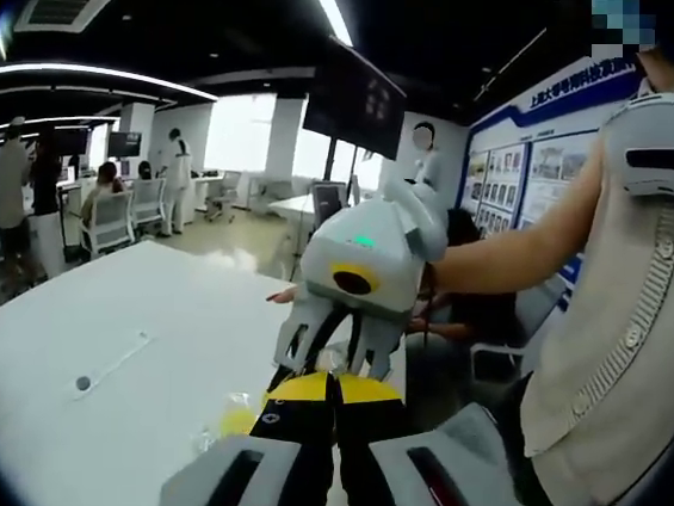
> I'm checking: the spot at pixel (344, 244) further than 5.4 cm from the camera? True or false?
True
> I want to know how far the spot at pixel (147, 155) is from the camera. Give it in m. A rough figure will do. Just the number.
4.93
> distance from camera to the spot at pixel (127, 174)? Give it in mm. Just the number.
2539
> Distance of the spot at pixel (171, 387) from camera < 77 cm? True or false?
True
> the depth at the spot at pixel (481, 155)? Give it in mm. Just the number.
3243
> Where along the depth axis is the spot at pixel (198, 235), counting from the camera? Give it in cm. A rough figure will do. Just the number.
343
